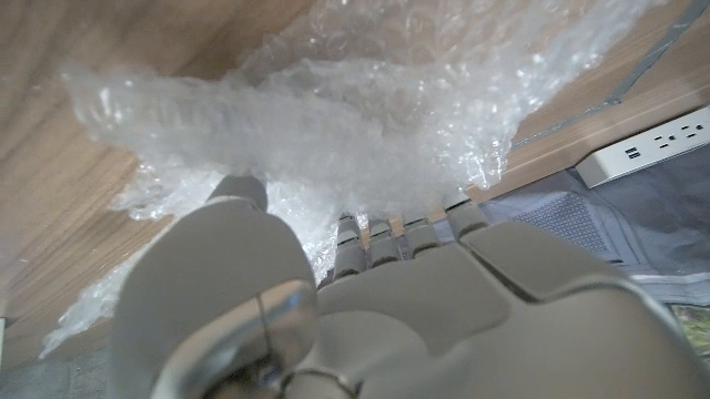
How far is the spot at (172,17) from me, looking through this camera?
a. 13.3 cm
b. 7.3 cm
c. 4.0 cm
b. 7.3 cm
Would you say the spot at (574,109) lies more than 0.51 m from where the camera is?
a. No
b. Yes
a. No
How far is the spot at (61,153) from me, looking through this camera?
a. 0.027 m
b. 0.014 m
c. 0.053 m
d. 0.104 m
d. 0.104 m
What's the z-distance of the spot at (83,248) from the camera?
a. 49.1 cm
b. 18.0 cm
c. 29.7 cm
b. 18.0 cm
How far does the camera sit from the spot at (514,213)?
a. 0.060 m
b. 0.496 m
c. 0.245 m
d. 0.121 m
b. 0.496 m
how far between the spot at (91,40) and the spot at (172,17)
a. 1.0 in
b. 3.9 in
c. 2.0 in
a. 1.0 in
